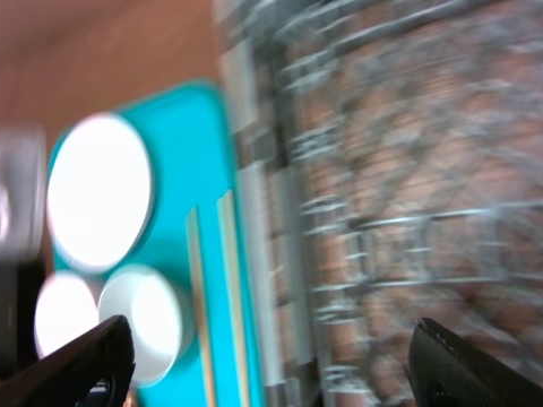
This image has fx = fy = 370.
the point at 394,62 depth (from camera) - 32.1 cm
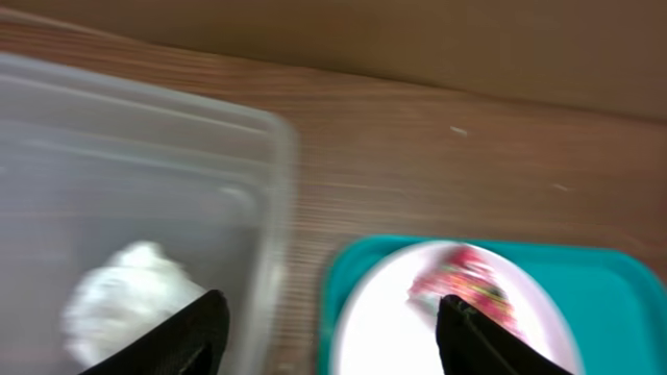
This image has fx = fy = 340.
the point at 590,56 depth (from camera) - 29.7 cm
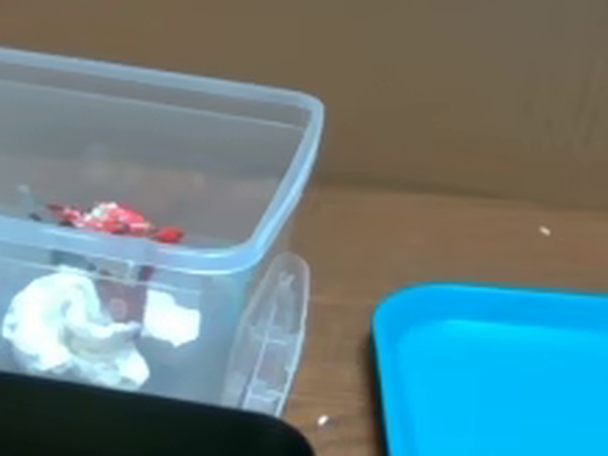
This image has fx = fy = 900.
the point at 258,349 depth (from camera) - 39.6 cm
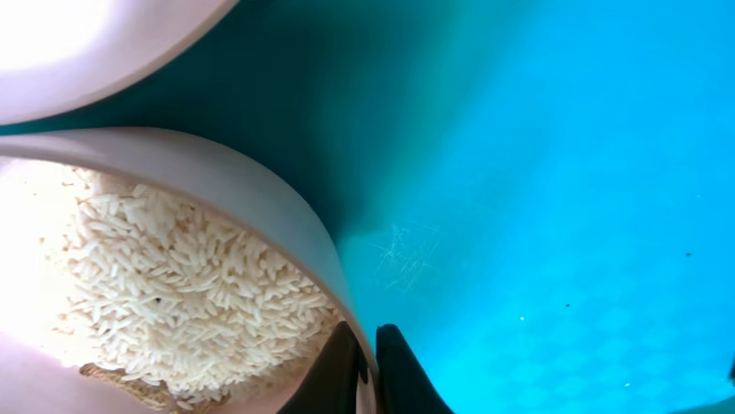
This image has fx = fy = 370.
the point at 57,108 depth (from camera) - 8.3 cm
